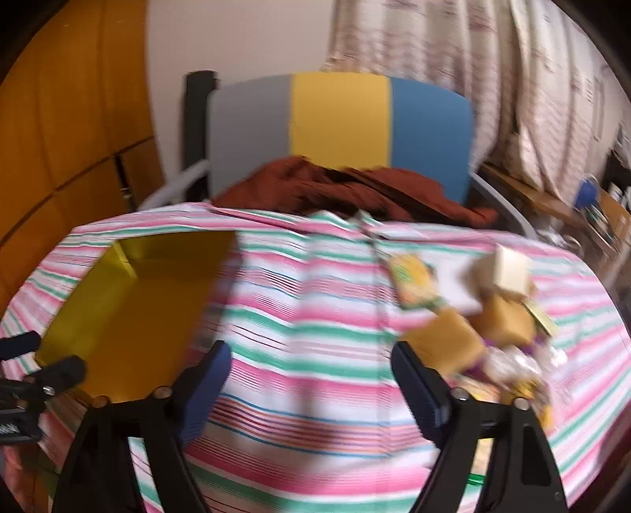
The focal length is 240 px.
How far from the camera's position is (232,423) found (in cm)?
18.0

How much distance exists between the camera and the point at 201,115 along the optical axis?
34.41 inches

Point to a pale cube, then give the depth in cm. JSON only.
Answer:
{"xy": [508, 272], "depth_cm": 21.6}

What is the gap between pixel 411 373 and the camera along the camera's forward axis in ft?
0.27

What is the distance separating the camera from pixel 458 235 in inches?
15.31

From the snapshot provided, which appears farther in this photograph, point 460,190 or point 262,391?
point 460,190

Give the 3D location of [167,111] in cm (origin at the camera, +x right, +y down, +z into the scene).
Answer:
(-82.1, -94.3, 97.7)

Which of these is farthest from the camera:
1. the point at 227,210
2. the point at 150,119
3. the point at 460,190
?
the point at 150,119

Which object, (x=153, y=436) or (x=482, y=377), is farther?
(x=482, y=377)

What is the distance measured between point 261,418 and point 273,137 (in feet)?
3.09

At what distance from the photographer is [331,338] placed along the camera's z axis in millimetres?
250

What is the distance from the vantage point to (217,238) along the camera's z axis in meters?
0.33

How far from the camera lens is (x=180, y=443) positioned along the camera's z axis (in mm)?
52

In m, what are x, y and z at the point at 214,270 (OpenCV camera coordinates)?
(-0.142, -0.008, 0.341)

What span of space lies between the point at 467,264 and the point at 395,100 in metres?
0.79

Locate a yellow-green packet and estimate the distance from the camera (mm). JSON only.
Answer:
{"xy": [414, 284], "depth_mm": 286}

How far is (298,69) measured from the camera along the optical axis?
0.83 meters

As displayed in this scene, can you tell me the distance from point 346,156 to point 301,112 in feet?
0.82

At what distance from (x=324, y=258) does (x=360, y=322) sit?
12.3cm
